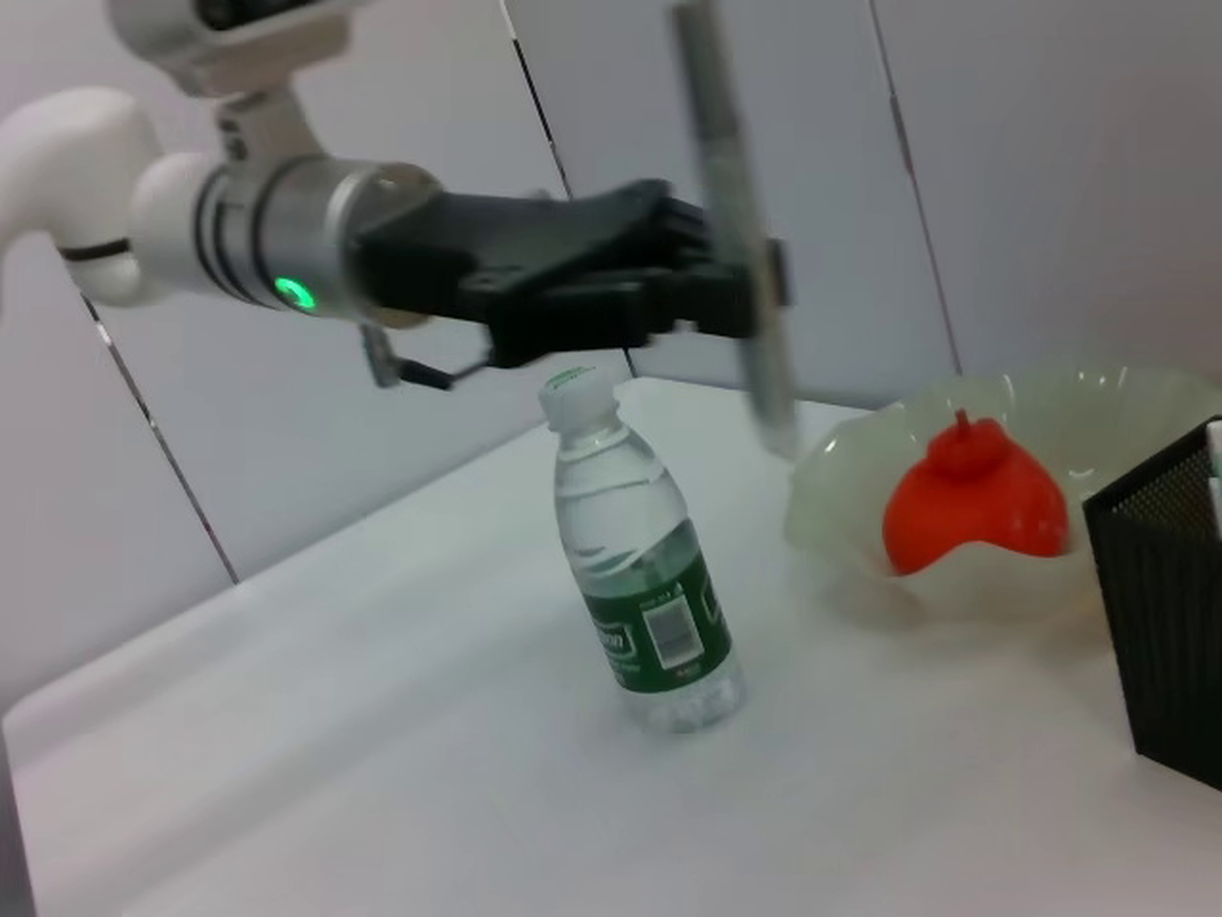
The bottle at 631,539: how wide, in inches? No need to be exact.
The real-world width of the bottle at 631,539 is close to 2 in.
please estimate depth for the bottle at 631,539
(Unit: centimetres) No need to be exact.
The bottle at 631,539 is at a depth of 51 cm.
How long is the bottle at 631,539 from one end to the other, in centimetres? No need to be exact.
The estimate for the length of the bottle at 631,539 is 18 cm.
